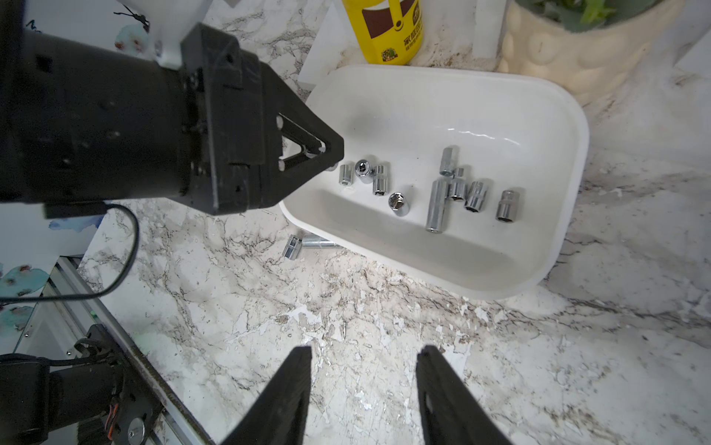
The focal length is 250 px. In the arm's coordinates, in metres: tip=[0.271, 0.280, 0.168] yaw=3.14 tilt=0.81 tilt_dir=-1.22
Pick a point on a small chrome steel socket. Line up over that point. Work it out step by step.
Small chrome steel socket: at (507, 210)
Going straight down, the gripper lands at: (415, 325)
Error right in the picture: about 0.088 m
Error up in the picture: about 0.093 m
Picture right, in the arm's axes = (cos(yaw), sin(yaw)) = (cos(3.14), sin(3.14)) = (-1.000, 0.002)
Picture up, in the arm's axes = (-sin(yaw), cos(yaw)) = (-0.002, -1.000)
Move = error right * picture right + error up * picture up = 0.088 * (-1.000, 0.002) + 0.093 * (-0.002, -1.000) = (-0.088, -0.093) m
Goal = tip + move = (0.271, 0.280) + (-0.088, -0.093) = (0.183, 0.187) m
Length of the move = sqrt((-0.088)^2 + (-0.093)^2) = 0.128 m
Lined up to begin with (within 0.02 m)? 0.128 >= 0.02, so no
